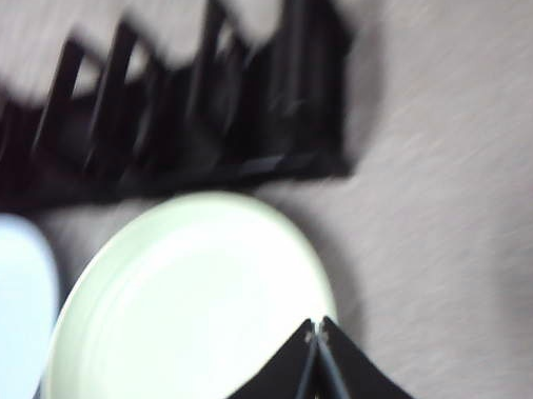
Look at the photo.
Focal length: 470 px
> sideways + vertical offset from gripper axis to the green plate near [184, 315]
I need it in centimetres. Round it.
9 cm to the left / 9 cm down.
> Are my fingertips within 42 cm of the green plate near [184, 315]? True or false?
True.
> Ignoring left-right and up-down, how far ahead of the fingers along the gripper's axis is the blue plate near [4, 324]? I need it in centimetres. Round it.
21 cm.
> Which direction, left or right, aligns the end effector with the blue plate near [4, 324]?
Left.
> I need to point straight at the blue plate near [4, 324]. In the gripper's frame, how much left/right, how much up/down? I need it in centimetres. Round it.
25 cm to the left / 13 cm down.
